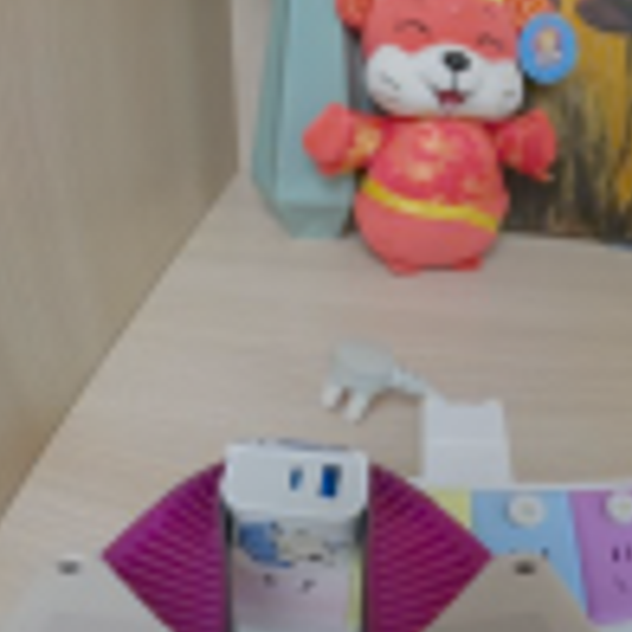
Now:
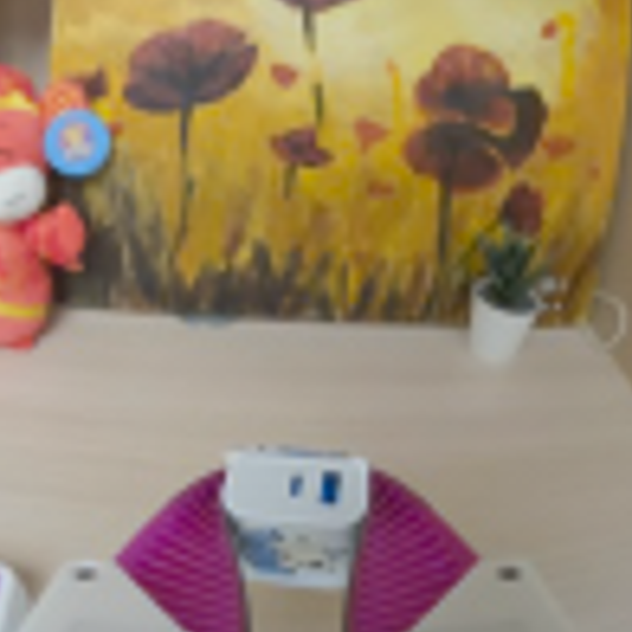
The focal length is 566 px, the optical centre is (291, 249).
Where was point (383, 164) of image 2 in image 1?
out of view
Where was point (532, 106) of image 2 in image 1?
out of view
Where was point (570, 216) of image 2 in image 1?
out of view
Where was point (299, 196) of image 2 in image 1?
out of view
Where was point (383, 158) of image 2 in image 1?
out of view
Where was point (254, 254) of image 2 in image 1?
out of view
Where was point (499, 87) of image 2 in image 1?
out of view
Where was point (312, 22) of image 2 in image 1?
out of view
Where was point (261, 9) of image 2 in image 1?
out of view
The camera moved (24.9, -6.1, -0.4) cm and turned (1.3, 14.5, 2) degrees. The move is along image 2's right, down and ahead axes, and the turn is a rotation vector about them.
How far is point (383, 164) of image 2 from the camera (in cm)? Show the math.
Match in image 1: out of view, so can't triangulate
Estimated depth ≈ 45.0 cm
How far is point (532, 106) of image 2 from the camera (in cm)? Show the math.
Match in image 1: out of view, so can't triangulate
Estimated depth ≈ 43.8 cm
